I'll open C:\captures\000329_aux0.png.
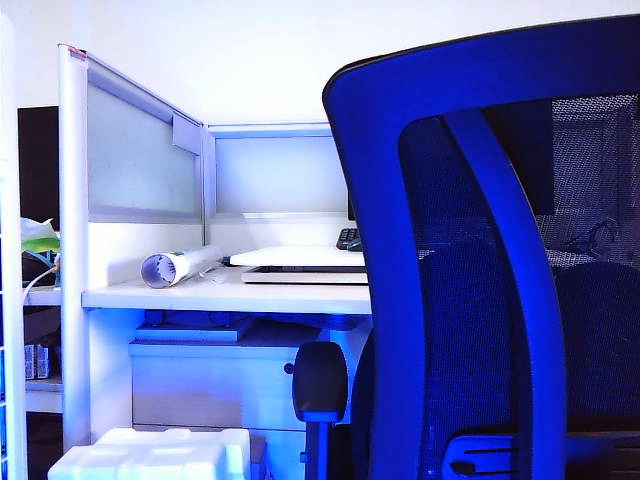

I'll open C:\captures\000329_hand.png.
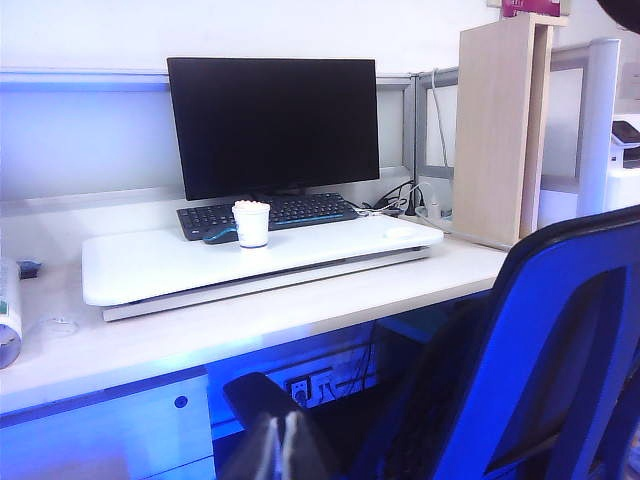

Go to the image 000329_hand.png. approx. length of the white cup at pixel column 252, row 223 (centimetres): 9.9
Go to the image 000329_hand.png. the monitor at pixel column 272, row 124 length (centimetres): 54.9
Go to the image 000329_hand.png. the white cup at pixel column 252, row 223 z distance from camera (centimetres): 93.9
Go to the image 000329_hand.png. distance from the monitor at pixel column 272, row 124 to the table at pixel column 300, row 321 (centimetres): 64.1
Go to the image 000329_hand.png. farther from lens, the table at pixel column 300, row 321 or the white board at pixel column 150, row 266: white board
